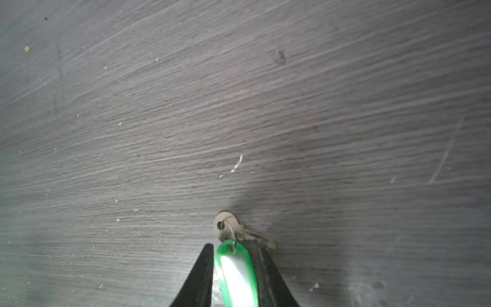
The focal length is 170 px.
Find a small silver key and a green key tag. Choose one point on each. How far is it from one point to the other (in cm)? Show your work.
Small silver key: at (225, 223), depth ≈ 10.1 cm
Green key tag: at (234, 263), depth ≈ 9.3 cm
Difference across the image ≈ 1.8 cm
Depth difference = 10.1 - 9.3 = 0.8 cm
Distance = √(difference across the image² + depth difference²) = √(1.8² + 0.8²) = 2.0 cm
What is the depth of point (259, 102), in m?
0.096
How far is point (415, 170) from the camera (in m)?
0.073
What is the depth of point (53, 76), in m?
0.162
